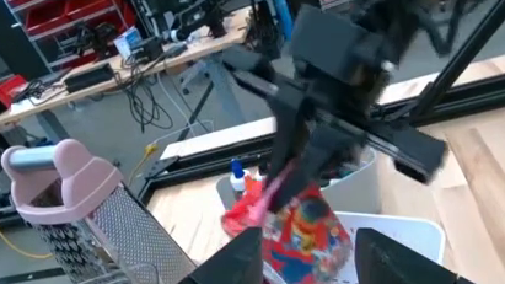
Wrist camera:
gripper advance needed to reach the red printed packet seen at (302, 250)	18.0 cm.
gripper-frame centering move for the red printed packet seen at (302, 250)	Right by 1.1 cm / down by 10.4 cm.
